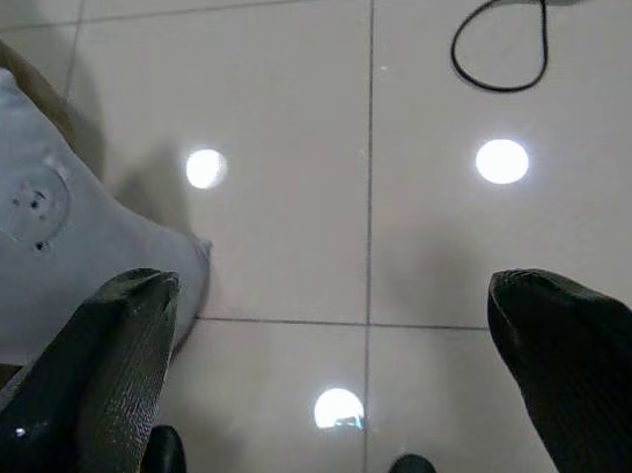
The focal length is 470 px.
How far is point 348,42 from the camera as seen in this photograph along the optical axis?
31.07 inches

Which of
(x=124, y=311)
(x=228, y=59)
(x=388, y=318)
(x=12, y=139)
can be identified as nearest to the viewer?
(x=124, y=311)

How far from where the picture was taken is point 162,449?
2.114 feet

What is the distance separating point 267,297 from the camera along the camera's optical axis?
707 mm

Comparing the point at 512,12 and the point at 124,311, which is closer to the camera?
the point at 124,311

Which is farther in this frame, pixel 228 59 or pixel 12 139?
pixel 228 59

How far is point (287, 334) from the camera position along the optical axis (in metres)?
0.690

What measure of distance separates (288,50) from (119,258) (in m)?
0.475

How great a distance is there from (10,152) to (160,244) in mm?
234

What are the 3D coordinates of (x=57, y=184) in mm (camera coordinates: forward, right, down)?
(456, -256, -51)

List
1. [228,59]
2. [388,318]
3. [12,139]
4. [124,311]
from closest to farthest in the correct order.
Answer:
1. [124,311]
2. [12,139]
3. [388,318]
4. [228,59]

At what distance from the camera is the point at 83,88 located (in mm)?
846

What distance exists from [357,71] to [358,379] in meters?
0.486

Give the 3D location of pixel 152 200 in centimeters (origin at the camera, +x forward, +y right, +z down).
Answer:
(79.4, -28.0, -6.1)

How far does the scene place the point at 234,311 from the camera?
0.711 meters

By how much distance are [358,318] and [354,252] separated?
0.319 feet

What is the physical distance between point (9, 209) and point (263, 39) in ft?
1.777

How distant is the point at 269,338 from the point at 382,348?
166 mm

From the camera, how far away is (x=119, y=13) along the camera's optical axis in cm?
86.7

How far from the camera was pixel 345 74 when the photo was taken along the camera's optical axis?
77.6 centimetres

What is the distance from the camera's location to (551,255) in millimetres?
664

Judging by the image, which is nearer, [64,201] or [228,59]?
[64,201]

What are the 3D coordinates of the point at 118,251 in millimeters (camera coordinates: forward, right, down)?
(533, -228, 18)
